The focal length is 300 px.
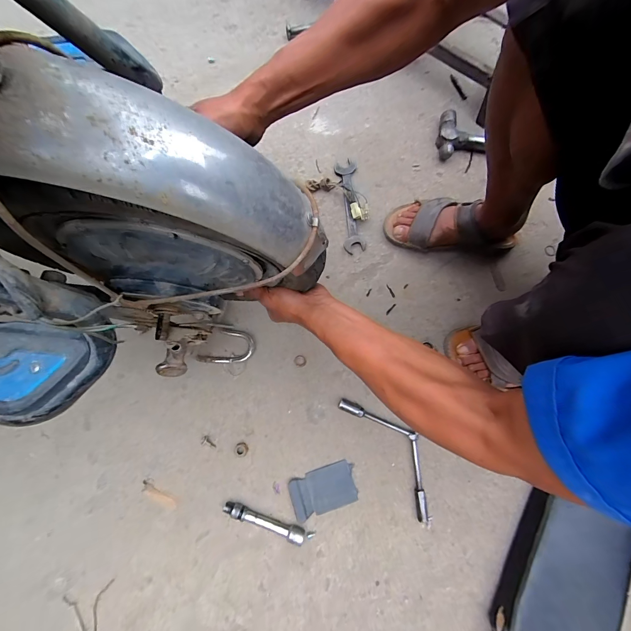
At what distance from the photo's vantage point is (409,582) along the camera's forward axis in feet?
1.590

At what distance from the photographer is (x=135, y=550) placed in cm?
48.7

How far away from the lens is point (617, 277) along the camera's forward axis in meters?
0.167

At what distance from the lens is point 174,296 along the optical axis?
0.305 metres

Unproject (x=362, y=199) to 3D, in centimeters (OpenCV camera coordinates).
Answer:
(9.7, -24.3, 62.2)

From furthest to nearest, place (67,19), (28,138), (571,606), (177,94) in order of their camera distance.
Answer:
(177,94) > (571,606) > (67,19) > (28,138)

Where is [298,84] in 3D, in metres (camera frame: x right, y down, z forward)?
(-0.020, -0.271, 0.350)

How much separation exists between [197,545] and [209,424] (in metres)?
0.190

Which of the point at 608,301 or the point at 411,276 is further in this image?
the point at 411,276

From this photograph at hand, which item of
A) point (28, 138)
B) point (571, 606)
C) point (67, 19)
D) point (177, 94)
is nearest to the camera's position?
point (28, 138)

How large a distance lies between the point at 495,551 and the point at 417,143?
0.785 metres

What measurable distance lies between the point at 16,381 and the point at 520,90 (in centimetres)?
49.7

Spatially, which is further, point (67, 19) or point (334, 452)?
point (334, 452)

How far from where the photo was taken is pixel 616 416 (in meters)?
0.153

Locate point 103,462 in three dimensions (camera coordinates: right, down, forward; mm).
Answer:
(-366, 253, 515)

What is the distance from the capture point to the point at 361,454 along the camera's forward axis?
0.526 m

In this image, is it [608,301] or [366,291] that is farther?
[366,291]

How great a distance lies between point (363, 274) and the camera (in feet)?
1.966

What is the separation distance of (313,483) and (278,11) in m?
0.986

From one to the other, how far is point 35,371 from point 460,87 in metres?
0.896

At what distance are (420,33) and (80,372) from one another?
479 millimetres

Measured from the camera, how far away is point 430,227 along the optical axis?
0.569 m

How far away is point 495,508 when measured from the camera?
1.662 ft
